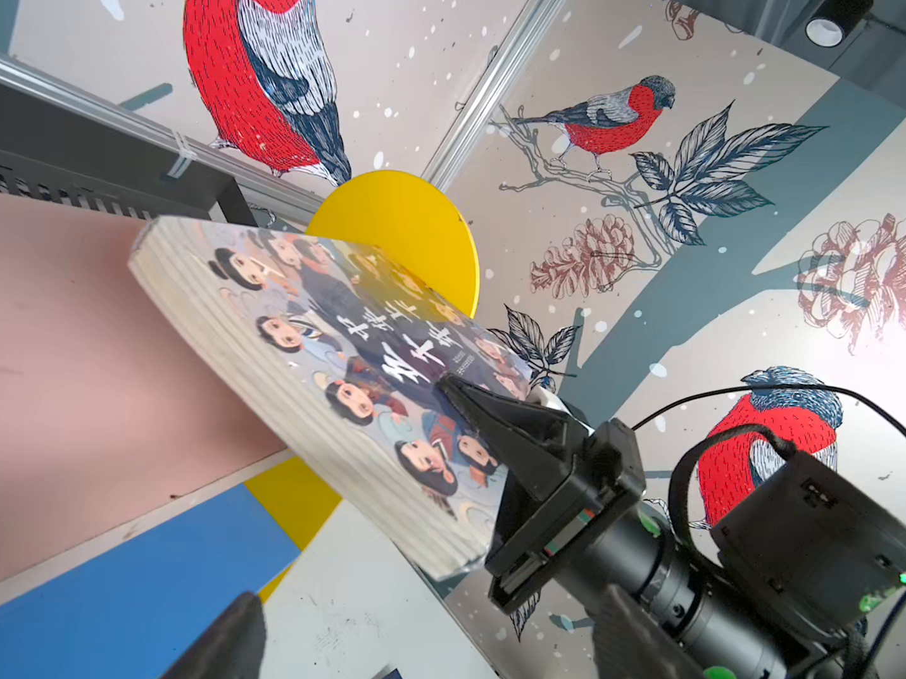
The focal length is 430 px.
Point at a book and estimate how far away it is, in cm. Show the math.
Position in the image: (313, 323)
Opposite edges: (204, 221), (501, 492)
Apparent size = sqrt((501 - 204)^2 + (492 - 221)^2) = 402 px
Actual size: about 16.9 cm
Depth = focal length * actual size / apparent size = 430 * 16.9 / 402 = 18.1 cm
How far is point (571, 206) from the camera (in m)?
0.701
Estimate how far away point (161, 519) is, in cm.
16.1
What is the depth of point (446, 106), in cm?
73.6
